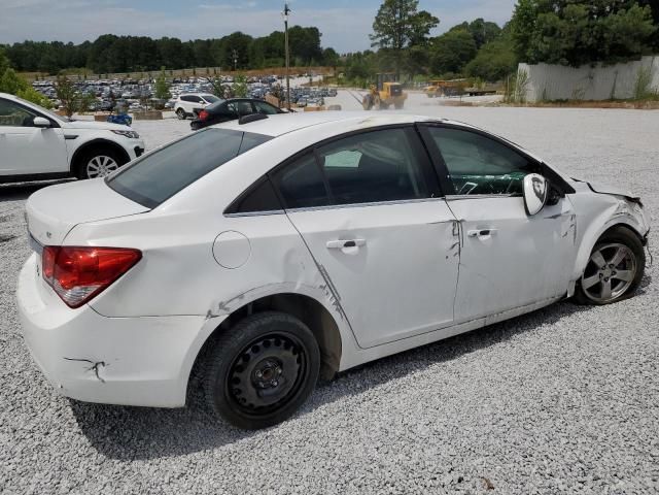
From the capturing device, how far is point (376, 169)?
114 inches

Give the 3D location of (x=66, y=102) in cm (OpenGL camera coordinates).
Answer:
(-1432, 788, -2898)

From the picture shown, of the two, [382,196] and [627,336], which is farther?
[627,336]

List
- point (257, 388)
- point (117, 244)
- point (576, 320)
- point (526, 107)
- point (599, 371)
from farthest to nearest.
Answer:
point (526, 107) > point (576, 320) > point (599, 371) > point (257, 388) > point (117, 244)

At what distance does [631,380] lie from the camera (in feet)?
9.78

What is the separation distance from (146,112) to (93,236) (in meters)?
29.8

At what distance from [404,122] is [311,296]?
119 centimetres

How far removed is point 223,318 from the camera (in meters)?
2.29

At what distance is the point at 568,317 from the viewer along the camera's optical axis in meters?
3.79

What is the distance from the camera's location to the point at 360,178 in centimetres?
283

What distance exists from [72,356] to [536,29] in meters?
43.5

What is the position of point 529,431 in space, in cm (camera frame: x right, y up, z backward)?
(96, -88, -255)

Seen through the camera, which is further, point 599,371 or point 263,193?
point 599,371

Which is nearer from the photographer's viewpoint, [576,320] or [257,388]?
[257,388]

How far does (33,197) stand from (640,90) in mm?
40457

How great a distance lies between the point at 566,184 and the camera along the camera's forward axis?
139 inches

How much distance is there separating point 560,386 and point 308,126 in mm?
1971

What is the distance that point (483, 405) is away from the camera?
2.76 meters

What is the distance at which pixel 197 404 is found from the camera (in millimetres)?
2822

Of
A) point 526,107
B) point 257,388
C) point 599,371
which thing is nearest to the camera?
point 257,388

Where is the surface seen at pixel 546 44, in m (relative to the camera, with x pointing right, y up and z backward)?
(15.25, 14.24, -37.47)

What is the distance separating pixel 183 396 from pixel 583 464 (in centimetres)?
177

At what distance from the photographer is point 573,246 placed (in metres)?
3.52
